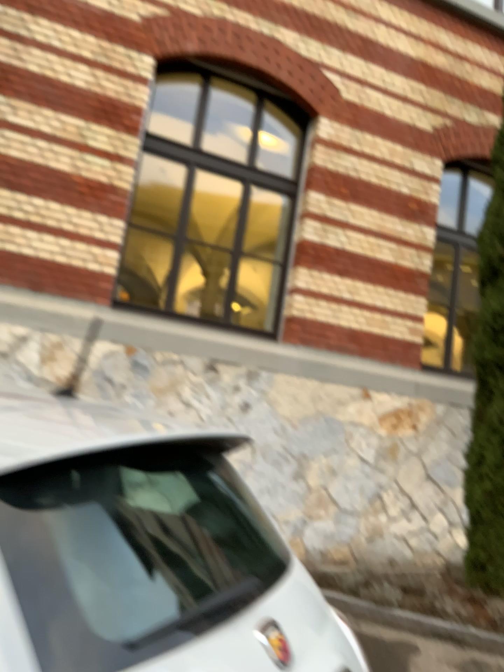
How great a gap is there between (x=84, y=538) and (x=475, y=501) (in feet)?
13.1

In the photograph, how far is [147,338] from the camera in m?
4.78

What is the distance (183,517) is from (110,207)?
13.3 ft

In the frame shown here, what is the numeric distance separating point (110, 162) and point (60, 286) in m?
1.16

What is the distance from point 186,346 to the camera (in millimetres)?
4961

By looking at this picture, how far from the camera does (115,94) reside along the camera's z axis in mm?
4941

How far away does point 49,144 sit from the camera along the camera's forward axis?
4715 millimetres

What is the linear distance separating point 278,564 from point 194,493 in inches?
12.5

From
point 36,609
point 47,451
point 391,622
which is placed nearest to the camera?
point 36,609

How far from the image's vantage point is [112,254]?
4.90m

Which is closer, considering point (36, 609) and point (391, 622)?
point (36, 609)

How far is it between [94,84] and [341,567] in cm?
452

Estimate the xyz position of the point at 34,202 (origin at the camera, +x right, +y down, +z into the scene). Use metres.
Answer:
(-1.77, -1.03, 4.65)

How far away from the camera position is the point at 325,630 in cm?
152

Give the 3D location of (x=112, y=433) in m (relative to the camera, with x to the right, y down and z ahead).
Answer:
(-0.28, 0.21, 1.16)

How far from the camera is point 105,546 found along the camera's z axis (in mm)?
1068

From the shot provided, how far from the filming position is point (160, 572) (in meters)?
1.15

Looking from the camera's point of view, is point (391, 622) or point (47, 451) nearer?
point (47, 451)

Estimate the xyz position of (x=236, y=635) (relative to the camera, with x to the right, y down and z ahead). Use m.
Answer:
(-0.03, 0.62, 1.15)

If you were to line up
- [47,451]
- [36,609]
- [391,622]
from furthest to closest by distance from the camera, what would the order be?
1. [391,622]
2. [47,451]
3. [36,609]

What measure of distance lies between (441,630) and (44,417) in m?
3.74

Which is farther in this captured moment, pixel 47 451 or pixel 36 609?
pixel 47 451

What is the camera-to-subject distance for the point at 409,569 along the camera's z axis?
4.45 metres
